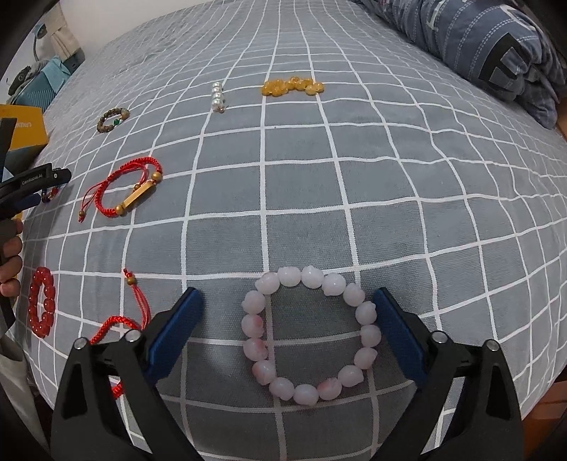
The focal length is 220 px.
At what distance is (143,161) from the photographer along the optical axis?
0.467 feet

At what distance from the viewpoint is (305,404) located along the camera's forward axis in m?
0.080

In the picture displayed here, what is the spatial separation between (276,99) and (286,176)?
0.298 feet

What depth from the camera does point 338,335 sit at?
97 mm

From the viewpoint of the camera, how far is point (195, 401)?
0.256 feet

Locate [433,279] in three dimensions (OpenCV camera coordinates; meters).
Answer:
(0.084, 0.028, 0.104)

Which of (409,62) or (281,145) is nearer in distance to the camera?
(281,145)

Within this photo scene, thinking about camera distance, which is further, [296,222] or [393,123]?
[393,123]

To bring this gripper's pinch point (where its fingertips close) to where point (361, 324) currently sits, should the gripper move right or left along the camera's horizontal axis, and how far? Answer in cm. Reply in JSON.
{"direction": "right", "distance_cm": 3.5}

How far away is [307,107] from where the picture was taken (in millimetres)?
163

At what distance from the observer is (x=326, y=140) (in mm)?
145

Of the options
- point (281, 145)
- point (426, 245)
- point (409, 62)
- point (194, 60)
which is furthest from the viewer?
point (194, 60)

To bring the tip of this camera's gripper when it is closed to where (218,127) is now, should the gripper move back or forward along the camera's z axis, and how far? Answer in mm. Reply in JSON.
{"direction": "forward", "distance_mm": 27}

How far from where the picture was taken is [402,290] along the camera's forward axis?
0.104m

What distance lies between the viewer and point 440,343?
56 millimetres

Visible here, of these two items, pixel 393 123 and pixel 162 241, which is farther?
pixel 393 123

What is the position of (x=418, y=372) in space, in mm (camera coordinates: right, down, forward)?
(45, 49, 54)

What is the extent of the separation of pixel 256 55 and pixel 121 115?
20.2 centimetres

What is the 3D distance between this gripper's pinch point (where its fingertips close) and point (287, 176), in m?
0.071

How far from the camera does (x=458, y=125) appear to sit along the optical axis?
0.148 m

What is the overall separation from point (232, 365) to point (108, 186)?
0.174 meters

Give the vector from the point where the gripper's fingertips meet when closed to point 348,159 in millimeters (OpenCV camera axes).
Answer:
(39, -84, 8)

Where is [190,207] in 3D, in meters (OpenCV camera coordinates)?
(-0.062, -0.015, 0.127)

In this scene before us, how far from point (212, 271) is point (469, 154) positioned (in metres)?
0.222

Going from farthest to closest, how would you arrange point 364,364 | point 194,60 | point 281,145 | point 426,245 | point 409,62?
point 194,60
point 409,62
point 281,145
point 426,245
point 364,364

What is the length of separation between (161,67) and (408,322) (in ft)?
1.591

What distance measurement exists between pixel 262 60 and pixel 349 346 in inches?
12.38
